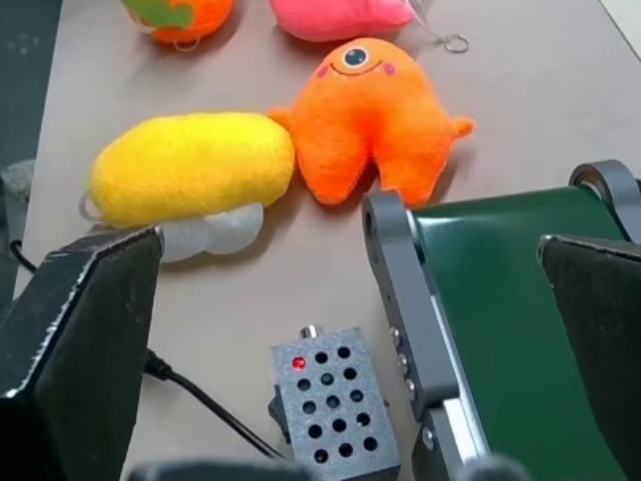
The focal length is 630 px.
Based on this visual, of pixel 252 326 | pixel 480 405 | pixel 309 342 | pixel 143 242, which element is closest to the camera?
pixel 143 242

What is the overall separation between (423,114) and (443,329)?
139 mm

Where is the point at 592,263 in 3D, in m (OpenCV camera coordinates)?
(0.038, 0.003, 0.088)

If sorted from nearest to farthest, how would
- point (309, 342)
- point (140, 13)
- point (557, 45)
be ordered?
1. point (309, 342)
2. point (140, 13)
3. point (557, 45)

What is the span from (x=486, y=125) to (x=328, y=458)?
0.731 feet

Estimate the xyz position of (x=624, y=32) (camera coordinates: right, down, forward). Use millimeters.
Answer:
(210, -144, 425)

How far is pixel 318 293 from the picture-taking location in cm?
30.8

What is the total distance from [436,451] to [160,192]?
171 mm

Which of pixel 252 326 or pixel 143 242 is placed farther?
pixel 252 326

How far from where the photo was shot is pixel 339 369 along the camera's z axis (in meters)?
0.259

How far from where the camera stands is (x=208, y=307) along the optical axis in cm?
30.3

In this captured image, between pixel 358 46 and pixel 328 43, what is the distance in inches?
2.59

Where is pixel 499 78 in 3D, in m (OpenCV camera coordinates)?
(0.115, -0.104, 0.397)

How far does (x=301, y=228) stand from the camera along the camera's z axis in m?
0.329

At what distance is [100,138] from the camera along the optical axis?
37.1 centimetres

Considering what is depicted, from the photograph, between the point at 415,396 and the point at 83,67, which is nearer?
the point at 415,396

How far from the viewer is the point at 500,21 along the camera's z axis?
0.432 metres

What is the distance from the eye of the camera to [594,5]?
44.2 centimetres

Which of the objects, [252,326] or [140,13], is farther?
[140,13]

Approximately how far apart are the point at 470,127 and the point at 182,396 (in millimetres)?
205

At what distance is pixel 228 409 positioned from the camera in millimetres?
276

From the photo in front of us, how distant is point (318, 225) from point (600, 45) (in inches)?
9.59

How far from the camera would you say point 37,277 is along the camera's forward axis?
71 millimetres
